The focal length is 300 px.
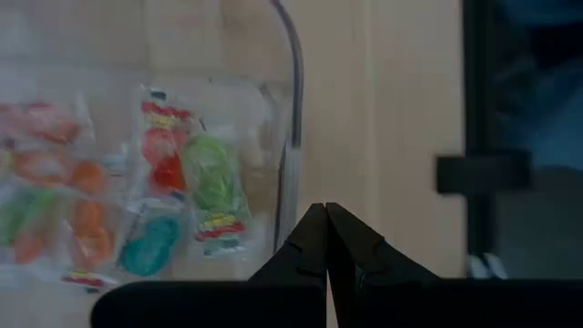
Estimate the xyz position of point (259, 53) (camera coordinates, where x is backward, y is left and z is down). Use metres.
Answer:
(-0.183, 0.021, -0.071)

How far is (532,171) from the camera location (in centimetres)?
19.3

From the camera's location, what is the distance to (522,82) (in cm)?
18.8

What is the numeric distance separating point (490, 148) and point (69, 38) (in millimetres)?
276

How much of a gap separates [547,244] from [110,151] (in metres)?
0.30

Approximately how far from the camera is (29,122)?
0.608 ft

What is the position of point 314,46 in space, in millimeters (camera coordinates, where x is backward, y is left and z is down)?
(-183, -13, -75)

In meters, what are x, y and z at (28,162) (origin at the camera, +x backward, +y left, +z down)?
(-0.188, 0.171, -0.003)

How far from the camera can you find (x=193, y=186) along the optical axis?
0.627 feet

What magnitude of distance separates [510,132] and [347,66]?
0.12 metres

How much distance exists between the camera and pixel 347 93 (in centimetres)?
18.7

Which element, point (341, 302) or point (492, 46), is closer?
point (341, 302)

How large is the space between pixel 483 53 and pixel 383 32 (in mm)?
65

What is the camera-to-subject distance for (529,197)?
0.638 ft

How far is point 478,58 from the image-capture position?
0.18 meters

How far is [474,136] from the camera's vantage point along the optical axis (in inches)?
7.51

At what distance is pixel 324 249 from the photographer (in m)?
0.07

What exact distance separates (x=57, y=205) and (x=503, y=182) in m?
0.29

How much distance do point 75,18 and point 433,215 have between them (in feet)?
0.85

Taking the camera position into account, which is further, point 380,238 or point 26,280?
point 26,280
